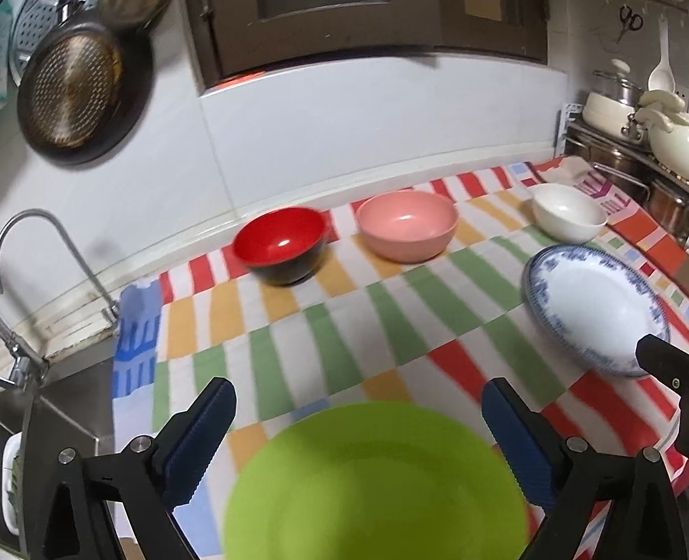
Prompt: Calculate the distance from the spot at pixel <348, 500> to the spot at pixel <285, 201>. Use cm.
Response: 39 cm.

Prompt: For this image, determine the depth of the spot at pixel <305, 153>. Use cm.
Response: 41 cm.

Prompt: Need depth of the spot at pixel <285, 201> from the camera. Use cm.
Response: 44 cm.

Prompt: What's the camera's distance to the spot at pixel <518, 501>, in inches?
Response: 5 in.

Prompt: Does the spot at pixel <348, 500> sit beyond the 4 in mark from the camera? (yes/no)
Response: Yes.

